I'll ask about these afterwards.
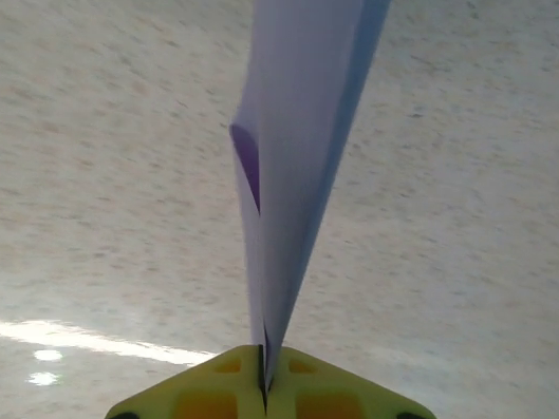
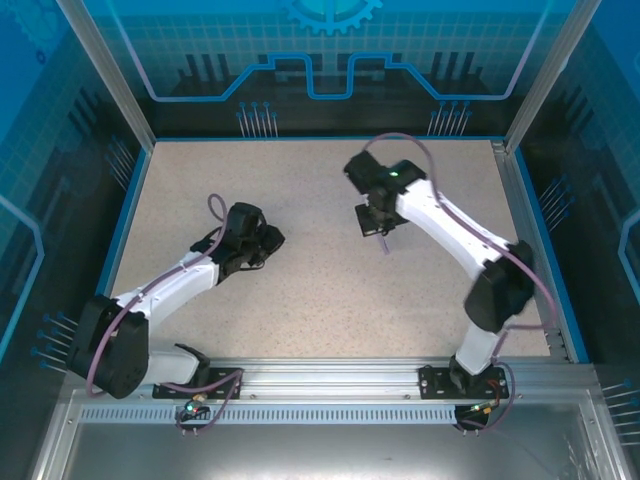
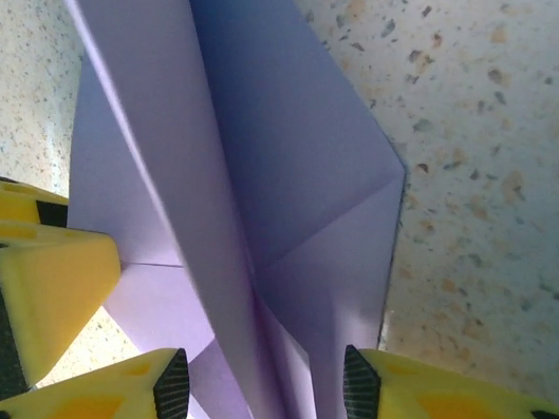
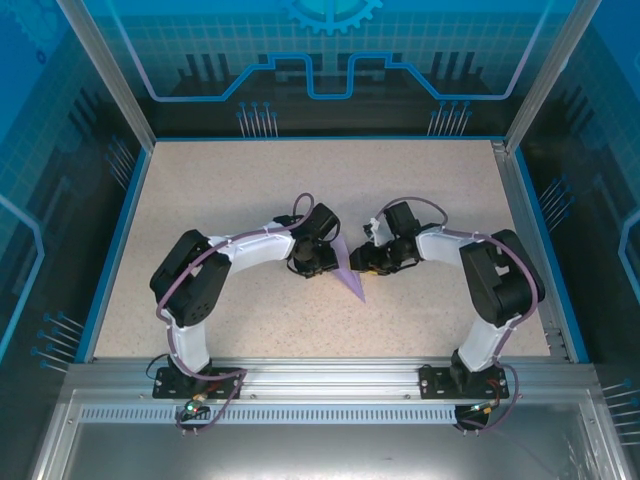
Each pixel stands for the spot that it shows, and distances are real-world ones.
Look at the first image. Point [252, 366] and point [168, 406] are 2 cm apart.
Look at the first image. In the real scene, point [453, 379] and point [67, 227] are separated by 28 cm, point to point.
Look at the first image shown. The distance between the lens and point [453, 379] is 30 cm.
